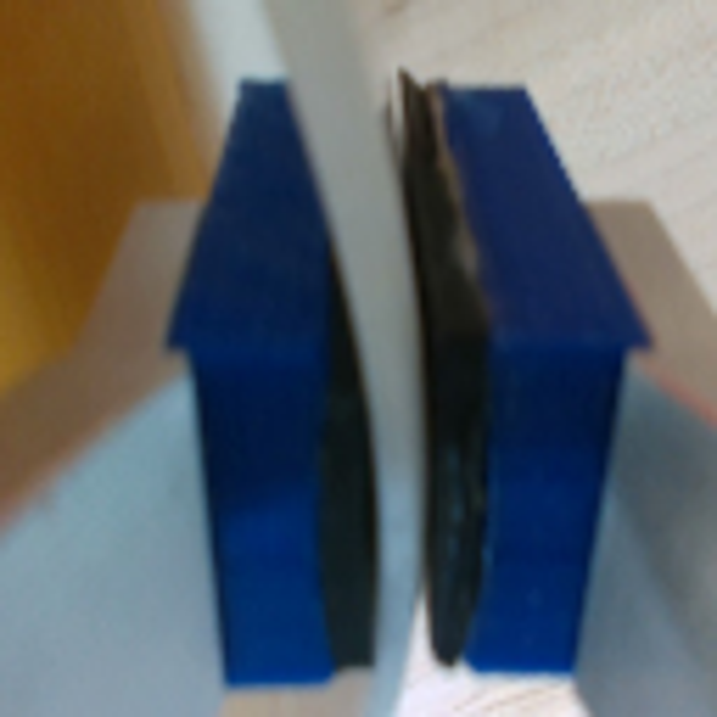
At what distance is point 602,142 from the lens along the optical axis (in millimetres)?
141

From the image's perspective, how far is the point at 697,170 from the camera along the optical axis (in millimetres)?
147

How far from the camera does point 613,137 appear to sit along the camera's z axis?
14.1cm

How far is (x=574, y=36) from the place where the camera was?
0.429ft

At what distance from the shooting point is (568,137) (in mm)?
140

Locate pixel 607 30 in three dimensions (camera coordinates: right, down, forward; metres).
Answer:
(0.047, -0.046, 0.131)

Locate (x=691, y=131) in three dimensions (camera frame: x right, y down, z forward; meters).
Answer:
(0.068, -0.034, 0.143)

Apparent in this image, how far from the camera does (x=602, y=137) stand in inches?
5.53

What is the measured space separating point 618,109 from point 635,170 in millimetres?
12

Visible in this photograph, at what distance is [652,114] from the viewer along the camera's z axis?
140 mm

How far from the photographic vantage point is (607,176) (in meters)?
0.144

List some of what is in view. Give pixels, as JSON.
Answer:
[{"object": "yellow hot dog", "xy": [81, 170]}]
